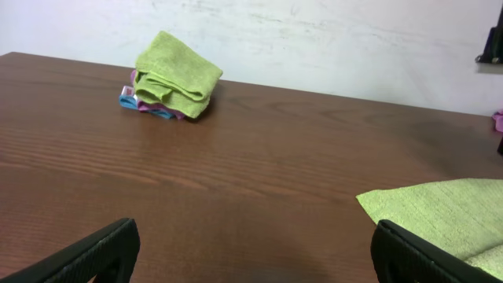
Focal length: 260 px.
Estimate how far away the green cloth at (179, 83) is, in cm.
41.7
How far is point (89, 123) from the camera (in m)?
0.40
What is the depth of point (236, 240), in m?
0.27
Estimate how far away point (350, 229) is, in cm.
30.0
